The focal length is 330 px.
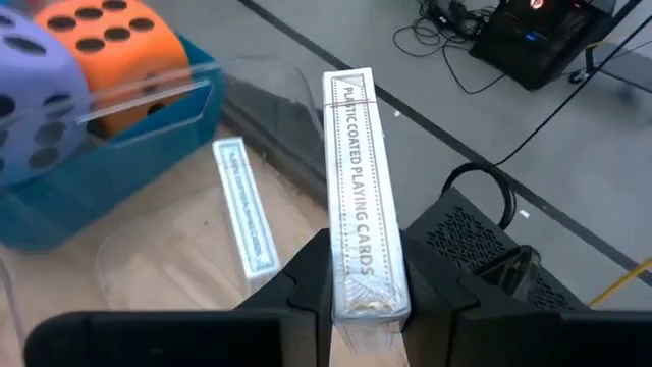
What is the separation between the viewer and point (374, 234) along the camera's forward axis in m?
0.086

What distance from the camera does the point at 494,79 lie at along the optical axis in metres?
2.047

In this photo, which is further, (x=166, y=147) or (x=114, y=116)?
(x=166, y=147)

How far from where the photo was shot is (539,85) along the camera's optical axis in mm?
2075

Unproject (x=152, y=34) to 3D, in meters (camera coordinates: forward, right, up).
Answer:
(0.232, -0.125, 0.107)

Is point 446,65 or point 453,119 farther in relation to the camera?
point 446,65

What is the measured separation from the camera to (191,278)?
0.745ft

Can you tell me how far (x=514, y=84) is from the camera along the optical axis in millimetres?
2063

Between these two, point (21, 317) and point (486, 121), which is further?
point (486, 121)

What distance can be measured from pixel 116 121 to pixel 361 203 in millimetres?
199

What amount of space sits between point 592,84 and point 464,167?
1680 millimetres

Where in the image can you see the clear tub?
[153, 266]

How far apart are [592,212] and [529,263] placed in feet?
5.723

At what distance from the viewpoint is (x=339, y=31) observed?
2015 millimetres

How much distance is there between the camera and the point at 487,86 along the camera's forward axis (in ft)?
6.530

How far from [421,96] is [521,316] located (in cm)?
190.4

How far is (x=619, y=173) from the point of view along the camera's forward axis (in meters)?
1.774

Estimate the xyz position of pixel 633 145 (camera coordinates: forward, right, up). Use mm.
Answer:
(1944, 1826, 235)
